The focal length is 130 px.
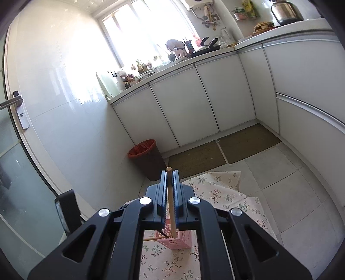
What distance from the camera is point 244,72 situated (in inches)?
34.73

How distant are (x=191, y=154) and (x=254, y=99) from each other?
773 millimetres

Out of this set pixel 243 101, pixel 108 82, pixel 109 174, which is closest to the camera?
pixel 109 174

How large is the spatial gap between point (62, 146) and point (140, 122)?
0.734 m

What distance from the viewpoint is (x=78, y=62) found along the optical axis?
763 mm

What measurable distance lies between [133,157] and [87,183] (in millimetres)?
436

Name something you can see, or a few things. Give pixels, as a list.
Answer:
- handle [13, 102]
- light wooden chopstick [172, 207]

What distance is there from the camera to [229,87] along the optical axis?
3.159 feet

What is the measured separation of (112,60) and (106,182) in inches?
58.18

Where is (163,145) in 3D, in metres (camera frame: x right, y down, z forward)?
(-0.067, 0.033, 1.281)

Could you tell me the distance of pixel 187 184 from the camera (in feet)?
1.775

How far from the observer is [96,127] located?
84.8cm

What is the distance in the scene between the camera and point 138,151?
1.187m

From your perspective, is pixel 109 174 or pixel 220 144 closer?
pixel 109 174

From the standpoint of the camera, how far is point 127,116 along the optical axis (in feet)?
3.791

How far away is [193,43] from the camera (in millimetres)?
1252

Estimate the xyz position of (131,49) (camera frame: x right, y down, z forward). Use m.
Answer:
(-0.522, -1.249, 1.400)

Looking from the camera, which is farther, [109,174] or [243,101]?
[243,101]
